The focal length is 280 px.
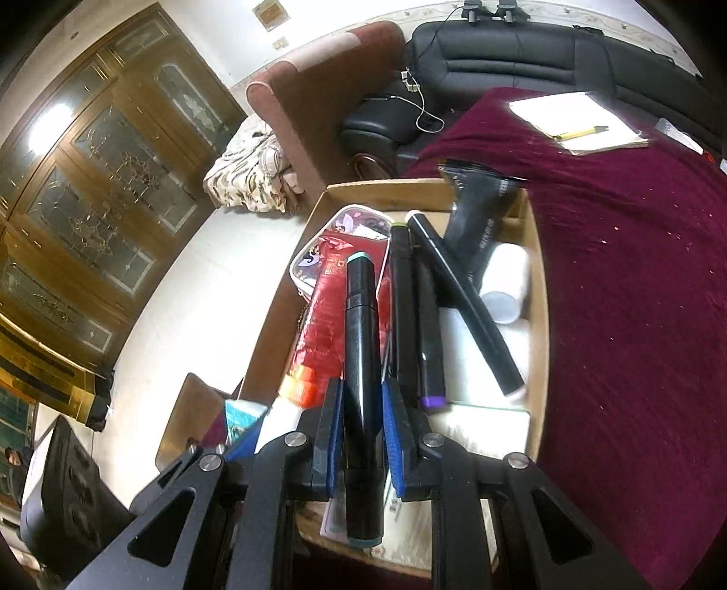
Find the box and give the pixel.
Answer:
(541, 318)

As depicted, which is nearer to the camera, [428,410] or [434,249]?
[428,410]

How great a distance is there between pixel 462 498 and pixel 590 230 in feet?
0.892

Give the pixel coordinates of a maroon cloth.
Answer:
(636,318)

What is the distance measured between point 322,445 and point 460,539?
48 mm

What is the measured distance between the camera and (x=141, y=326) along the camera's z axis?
2.105 meters

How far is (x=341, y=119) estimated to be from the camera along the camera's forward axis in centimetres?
104.4

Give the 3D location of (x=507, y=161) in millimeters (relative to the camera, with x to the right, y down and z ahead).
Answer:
(178, -181, 264)

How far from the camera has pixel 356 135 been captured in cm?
102.5

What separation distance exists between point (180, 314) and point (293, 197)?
1300mm

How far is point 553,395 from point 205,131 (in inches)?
126.20

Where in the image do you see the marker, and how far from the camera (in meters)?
(361,318), 0.132 meters

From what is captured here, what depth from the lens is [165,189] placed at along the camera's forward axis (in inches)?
79.82

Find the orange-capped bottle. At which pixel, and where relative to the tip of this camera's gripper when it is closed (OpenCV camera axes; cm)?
(296,390), offset (-4.2, 1.4, 4.3)

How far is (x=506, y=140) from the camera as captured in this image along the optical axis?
11.09 inches

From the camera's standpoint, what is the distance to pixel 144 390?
165.2cm

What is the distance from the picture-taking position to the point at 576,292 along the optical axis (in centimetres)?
17.7

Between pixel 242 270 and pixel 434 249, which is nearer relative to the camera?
pixel 434 249

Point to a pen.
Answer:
(580,134)

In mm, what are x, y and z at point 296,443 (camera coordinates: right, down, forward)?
(-18, 39, 74)

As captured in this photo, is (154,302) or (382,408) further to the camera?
(154,302)

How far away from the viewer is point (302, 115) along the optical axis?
0.914 meters
